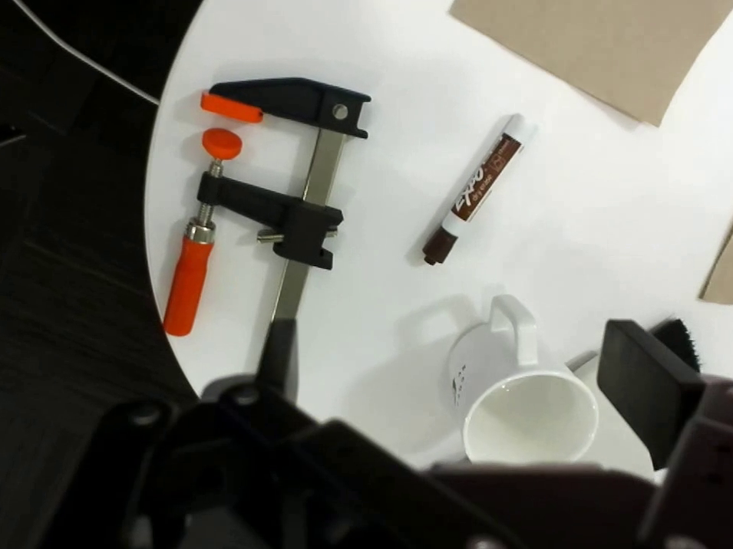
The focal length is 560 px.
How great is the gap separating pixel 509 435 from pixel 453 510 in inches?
14.42

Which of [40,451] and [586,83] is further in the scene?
[40,451]

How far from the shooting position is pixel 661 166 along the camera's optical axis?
1.376ft

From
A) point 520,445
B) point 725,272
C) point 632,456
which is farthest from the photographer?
point 632,456

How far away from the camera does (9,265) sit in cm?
110.2

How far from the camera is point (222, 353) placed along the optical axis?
17.33 inches

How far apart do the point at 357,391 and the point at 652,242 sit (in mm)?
260

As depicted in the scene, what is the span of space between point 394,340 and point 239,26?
0.254 metres

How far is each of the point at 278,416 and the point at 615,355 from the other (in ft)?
0.314

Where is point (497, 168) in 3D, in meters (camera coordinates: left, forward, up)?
(-0.088, 0.383, 0.071)

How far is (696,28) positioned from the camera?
1.243 feet

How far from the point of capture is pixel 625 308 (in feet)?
1.528

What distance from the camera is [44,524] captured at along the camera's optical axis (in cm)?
141.6

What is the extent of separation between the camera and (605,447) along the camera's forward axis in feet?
1.661

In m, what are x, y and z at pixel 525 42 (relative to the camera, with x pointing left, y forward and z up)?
(-0.102, 0.370, 0.150)

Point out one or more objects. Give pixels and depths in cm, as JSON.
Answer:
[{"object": "long metal clamp", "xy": [307, 232], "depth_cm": 38.3}, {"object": "slim cylindrical white marker", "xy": [477, 187], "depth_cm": 38.9}]

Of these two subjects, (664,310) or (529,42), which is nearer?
(529,42)

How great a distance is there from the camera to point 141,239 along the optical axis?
3.643 ft
